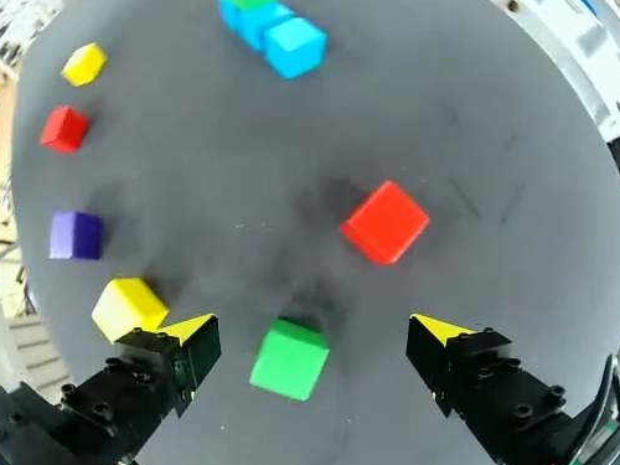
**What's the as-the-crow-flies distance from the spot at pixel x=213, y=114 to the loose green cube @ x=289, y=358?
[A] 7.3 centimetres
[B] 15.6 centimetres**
[B]

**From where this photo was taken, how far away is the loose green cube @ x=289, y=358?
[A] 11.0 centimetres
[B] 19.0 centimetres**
[A]

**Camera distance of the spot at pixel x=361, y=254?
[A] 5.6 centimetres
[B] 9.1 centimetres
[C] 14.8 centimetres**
[C]

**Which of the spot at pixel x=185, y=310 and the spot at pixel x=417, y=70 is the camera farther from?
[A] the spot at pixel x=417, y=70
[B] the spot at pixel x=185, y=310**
[A]

